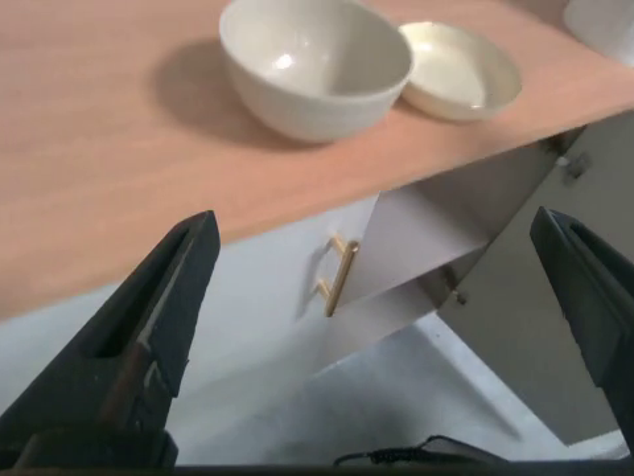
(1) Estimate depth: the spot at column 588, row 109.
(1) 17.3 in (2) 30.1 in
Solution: 1
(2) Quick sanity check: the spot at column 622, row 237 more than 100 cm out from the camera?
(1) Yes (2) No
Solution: 2
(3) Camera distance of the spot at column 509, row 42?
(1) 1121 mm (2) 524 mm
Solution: 2
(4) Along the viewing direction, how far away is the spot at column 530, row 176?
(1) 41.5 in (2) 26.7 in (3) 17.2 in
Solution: 2
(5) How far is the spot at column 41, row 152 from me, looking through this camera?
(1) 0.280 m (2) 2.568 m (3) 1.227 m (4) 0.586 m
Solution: 1
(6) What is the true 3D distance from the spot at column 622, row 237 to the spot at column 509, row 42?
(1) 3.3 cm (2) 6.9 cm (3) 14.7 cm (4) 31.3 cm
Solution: 4
